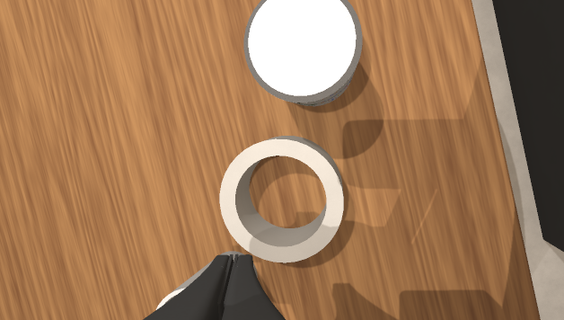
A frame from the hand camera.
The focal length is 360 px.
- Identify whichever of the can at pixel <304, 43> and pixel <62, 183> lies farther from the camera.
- Seen from the camera, of the can at pixel <304, 43> and pixel <62, 183> the further one is pixel <62, 183>.
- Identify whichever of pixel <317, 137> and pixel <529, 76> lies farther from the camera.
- Seen from the camera, of pixel <317, 137> and pixel <529, 76> the further one is pixel <529, 76>.
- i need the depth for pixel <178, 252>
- By my estimate, pixel <178, 252> is 36.6 centimetres from the camera.
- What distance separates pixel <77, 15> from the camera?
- The camera's distance to pixel <77, 15> comes out to 35.1 centimetres.
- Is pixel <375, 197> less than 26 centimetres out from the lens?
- No.
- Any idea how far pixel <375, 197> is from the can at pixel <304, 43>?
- Straight-line distance, pixel <375, 197> to the can at pixel <304, 43>: 17.2 centimetres.
